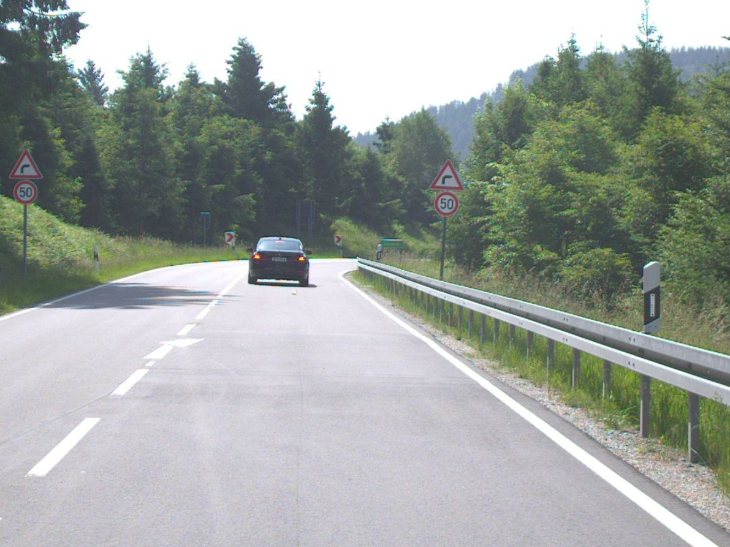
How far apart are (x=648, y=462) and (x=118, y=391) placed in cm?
664

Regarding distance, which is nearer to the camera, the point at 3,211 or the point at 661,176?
the point at 661,176

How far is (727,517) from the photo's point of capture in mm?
11640

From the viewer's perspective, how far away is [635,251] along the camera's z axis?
180 feet

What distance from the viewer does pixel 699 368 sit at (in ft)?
49.2

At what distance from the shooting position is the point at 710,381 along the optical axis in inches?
557

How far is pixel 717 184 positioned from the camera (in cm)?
5536

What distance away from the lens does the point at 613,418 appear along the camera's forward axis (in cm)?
1768

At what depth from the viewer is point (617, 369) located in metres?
20.0

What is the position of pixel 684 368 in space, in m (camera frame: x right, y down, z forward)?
(2.33, 0.69, 15.38)

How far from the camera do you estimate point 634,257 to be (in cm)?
5438

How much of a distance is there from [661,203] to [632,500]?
4355 cm

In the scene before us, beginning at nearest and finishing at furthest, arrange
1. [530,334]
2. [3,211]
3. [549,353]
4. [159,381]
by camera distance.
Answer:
[159,381] < [549,353] < [530,334] < [3,211]

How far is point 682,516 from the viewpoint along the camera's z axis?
11.5 metres

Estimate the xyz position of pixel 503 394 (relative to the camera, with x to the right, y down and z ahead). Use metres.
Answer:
(1.32, 1.15, 20.10)

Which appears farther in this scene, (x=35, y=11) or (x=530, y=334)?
(x=35, y=11)

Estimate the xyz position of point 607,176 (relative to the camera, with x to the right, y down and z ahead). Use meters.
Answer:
(6.49, -2.59, 56.56)

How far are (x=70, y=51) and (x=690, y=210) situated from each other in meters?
22.8

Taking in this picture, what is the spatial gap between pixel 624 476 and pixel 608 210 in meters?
43.6

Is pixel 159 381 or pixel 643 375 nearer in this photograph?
pixel 643 375

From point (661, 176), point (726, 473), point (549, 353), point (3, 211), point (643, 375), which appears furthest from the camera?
point (3, 211)

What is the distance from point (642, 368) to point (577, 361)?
17.8 feet

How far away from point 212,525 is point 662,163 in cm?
4659
